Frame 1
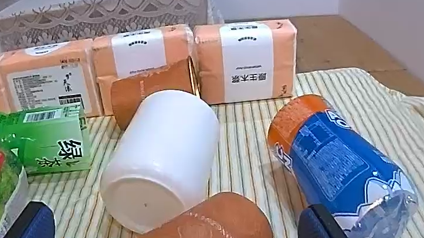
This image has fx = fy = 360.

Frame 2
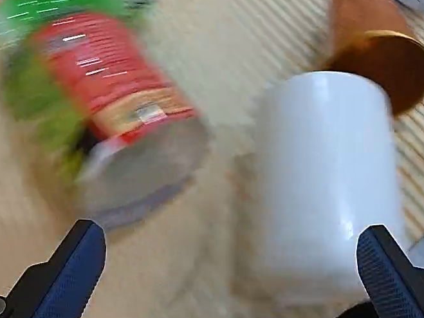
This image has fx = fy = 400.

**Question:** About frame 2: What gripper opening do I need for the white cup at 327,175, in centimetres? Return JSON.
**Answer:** {"value_cm": 7.3}

